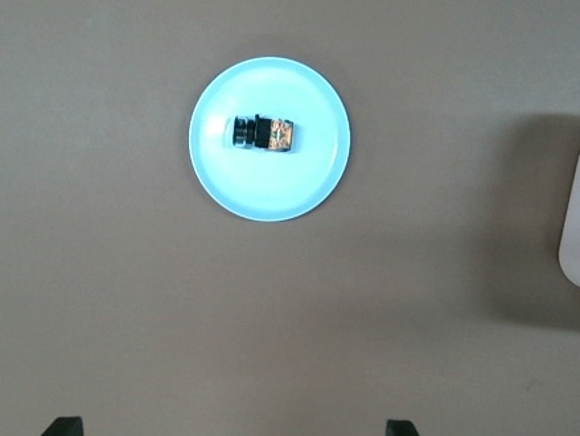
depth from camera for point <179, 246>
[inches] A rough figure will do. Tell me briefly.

Relative to the camera, point <179, 246> sits at a depth of 25 in.

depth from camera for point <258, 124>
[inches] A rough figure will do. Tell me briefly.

Relative to the camera, point <258, 124> sits at a depth of 23 in.

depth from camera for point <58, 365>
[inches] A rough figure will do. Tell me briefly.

Relative to the camera, point <58, 365> sits at a depth of 25 in.

